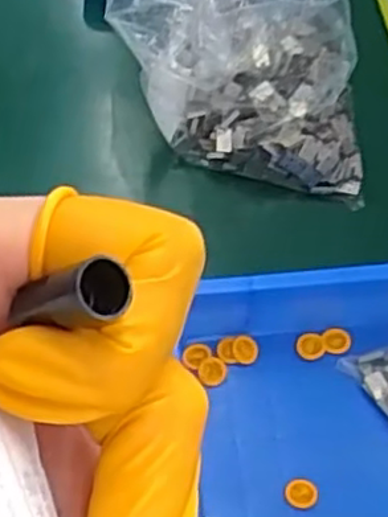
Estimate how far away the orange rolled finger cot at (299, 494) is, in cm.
54.9
